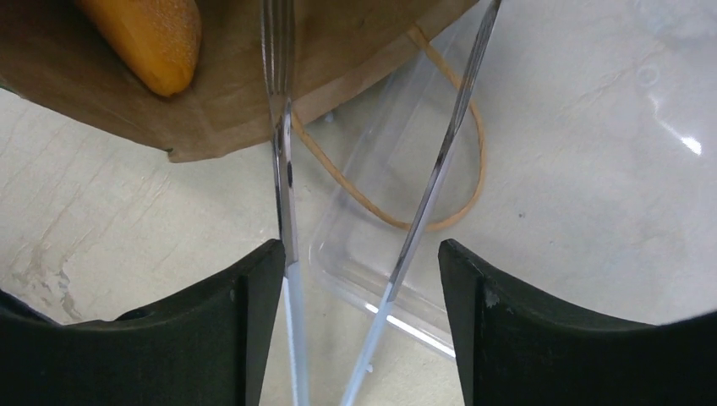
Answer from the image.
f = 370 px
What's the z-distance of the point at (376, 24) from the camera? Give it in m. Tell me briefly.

Around 0.191 m.

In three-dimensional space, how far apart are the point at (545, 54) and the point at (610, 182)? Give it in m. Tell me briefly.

I get 0.081 m.

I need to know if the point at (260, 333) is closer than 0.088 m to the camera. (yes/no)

No.

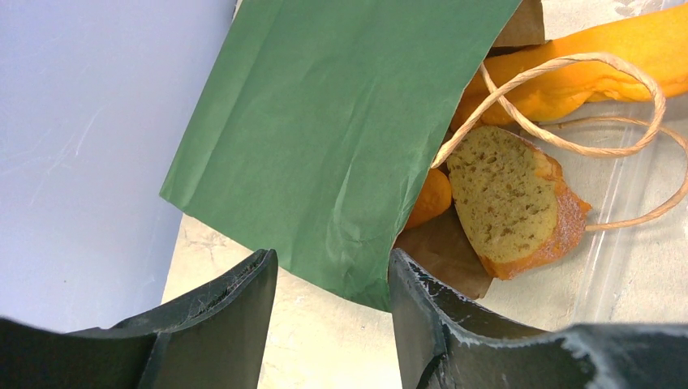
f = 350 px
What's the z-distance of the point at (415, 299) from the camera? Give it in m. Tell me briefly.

Around 0.093 m.

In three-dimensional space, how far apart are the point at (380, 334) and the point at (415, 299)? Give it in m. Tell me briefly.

I get 0.219 m.

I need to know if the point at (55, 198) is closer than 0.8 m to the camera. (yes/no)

Yes.

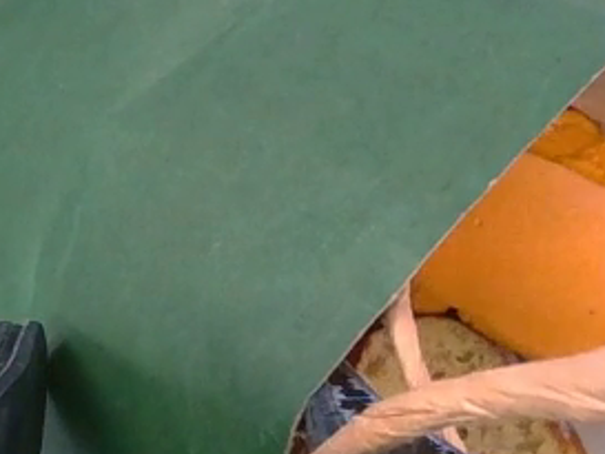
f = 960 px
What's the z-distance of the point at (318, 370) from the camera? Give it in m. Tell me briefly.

Around 0.118 m.

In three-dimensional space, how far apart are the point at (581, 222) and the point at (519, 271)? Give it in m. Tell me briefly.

I get 0.020 m.

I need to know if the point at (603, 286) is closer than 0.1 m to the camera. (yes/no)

No.

